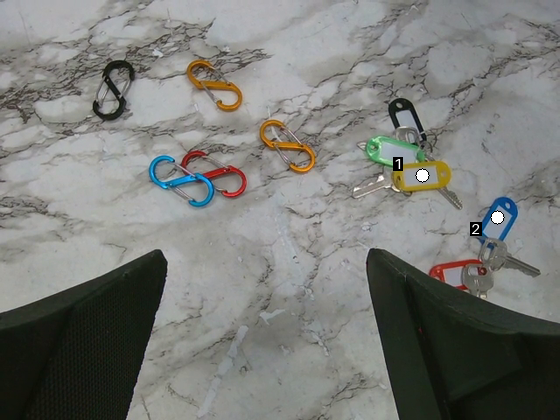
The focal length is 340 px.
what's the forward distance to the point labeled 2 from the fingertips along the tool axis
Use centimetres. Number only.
9
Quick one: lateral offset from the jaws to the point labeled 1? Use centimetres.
right 12
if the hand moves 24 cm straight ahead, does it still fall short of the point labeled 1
no
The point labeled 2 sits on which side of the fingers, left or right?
right
